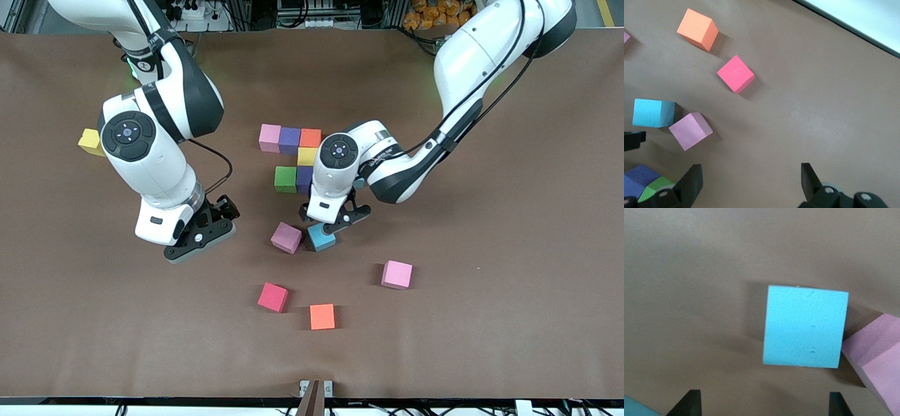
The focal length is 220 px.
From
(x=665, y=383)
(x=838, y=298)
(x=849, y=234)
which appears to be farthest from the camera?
(x=665, y=383)

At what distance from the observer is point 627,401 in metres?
0.232

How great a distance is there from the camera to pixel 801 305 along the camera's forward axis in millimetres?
158

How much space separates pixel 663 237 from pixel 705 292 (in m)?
0.063

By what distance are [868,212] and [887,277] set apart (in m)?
0.066

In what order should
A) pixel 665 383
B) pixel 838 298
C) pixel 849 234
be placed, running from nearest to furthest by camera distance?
pixel 838 298 < pixel 849 234 < pixel 665 383

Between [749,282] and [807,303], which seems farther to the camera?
[749,282]

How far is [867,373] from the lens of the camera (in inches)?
6.56

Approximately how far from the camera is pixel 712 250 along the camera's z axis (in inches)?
8.43

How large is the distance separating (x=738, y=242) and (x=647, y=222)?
0.085m

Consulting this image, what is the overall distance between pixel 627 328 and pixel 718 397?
11.6 centimetres

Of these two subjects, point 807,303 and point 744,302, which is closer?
point 807,303

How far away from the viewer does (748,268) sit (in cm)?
21.6

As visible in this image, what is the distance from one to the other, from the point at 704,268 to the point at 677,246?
32 mm

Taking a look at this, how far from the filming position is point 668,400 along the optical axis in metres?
0.237

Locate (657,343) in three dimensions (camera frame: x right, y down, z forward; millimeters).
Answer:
(-105, 32, 228)

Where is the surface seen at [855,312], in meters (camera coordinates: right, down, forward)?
(0.097, 0.000, 0.219)

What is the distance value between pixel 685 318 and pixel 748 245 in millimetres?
94

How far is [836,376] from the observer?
0.230 metres

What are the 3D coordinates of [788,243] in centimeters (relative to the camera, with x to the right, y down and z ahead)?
(2.6, -6.6, 21.1)

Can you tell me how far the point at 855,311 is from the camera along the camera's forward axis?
0.718 feet

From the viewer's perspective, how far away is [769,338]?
16.2 cm
